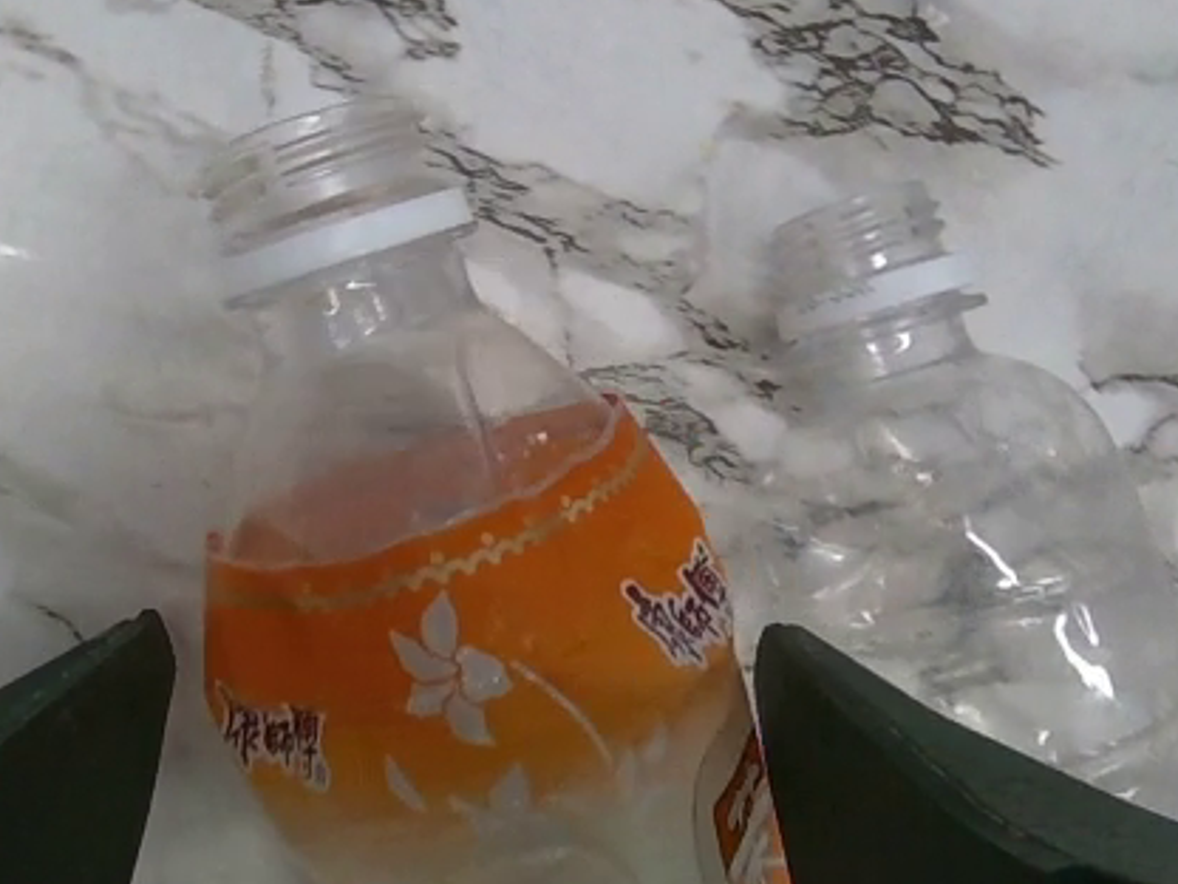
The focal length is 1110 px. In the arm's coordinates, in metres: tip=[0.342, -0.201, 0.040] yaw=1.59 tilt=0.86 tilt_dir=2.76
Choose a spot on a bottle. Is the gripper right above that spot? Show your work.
Bottle: at (474, 678)
Where the gripper would land: (460, 650)
Error right in the image ≈ -0.011 m
Error up in the image ≈ 0.005 m, after correcting for the viewing angle (in raw pixels, the point is below the landing spot)
Image right, in the arm's axes = (cos(yaw), sin(yaw)) = (cos(1.59), sin(1.59)) = (-0.019, 1.000)
Image up, in the arm's axes = (-sin(yaw), cos(yaw)) = (-1.000, -0.019)
Move = error right · image right + error up · image up = -0.011 · (-0.019, 1.000) + 0.005 · (-1.000, -0.019) = (-0.005, -0.011) m
Goal = tip + move = (0.342, -0.201) + (-0.005, -0.011) = (0.337, -0.212) m
Length of the move = √((-0.005)² + (-0.011)²) = 0.012 m
Lined up (within 0.02 m)? 0.012 < 0.02, so yes
